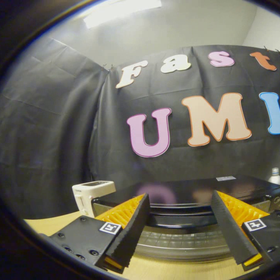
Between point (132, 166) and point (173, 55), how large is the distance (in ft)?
3.359

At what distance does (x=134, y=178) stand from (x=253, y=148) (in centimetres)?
70.8

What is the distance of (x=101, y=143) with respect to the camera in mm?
912

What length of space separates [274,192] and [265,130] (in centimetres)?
59.5

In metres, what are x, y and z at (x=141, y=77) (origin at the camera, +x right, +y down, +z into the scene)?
(-0.029, -0.553, 0.887)

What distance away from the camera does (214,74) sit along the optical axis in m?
0.612

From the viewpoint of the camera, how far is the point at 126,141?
81.4 cm

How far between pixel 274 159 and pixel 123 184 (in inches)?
36.61

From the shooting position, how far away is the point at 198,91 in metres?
0.643

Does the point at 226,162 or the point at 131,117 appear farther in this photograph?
the point at 131,117

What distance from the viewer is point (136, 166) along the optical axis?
0.754 metres

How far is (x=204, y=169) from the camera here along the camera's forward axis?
0.563m

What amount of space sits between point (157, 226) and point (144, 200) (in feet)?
0.132

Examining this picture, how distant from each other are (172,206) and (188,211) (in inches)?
0.89

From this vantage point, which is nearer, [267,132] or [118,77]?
[267,132]

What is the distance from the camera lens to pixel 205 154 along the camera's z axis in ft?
1.879

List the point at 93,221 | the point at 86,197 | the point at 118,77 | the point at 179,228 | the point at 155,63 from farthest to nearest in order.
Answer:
the point at 118,77 > the point at 155,63 > the point at 86,197 > the point at 179,228 > the point at 93,221

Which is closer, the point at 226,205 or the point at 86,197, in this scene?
the point at 226,205

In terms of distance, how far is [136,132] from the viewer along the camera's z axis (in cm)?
78.9

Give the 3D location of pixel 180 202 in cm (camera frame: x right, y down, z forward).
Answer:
(5.0, 10.2, 15.5)

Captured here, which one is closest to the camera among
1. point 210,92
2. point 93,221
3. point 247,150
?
point 93,221

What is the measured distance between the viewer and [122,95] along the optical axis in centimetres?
92.6

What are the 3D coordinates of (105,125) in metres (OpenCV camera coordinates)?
(-0.270, -0.120, 0.933)
